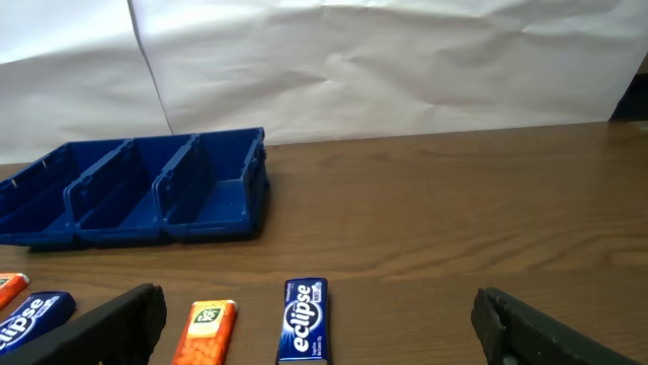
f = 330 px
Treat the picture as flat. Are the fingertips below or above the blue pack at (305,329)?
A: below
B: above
B

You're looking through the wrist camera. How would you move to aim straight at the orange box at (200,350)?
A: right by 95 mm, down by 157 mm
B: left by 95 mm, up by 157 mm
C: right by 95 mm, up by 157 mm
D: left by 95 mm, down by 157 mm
D

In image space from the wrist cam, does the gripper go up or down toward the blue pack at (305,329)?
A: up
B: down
B

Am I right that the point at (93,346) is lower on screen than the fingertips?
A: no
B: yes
B

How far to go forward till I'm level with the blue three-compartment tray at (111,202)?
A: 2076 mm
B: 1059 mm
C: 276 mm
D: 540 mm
C

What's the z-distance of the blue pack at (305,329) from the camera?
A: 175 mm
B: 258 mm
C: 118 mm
B

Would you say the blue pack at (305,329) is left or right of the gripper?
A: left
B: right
A

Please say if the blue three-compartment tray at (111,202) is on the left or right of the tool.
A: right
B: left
B

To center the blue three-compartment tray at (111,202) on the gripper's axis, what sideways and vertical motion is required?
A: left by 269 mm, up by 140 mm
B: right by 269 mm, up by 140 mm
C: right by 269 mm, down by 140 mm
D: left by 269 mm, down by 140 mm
D

